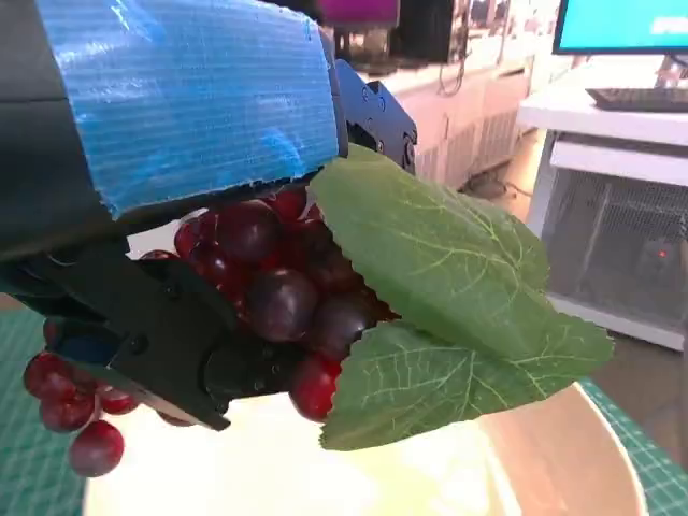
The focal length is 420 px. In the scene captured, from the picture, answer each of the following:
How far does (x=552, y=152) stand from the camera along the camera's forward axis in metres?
1.09

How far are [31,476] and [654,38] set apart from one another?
134.8 cm

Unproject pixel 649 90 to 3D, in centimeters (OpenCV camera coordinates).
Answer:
(79.3, -43.8, 107.7)

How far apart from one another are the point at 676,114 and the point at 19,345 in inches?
50.23

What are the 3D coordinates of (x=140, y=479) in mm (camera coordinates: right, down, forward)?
(-91, 99, 188)

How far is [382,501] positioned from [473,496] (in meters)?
0.05

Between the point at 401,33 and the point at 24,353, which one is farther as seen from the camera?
the point at 401,33

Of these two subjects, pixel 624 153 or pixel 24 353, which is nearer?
pixel 24 353

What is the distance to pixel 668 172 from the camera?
3.172 ft

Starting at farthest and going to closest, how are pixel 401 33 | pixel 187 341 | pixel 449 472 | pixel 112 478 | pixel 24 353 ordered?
pixel 401 33, pixel 24 353, pixel 449 472, pixel 112 478, pixel 187 341

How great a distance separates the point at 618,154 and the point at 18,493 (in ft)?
3.97

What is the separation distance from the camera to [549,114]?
1057 millimetres

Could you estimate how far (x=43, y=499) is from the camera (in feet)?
0.75

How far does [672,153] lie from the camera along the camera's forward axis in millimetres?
968

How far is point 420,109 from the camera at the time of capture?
6.022 ft

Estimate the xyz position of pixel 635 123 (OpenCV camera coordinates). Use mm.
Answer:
(681, -319, 969)

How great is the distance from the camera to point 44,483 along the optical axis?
0.24 meters

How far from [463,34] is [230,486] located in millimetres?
2155

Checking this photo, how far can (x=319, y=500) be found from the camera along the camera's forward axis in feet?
0.72

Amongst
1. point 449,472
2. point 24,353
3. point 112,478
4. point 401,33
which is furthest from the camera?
point 401,33

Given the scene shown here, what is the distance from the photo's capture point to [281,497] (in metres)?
0.22

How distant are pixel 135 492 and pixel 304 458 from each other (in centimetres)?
9.2

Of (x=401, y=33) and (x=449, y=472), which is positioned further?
(x=401, y=33)
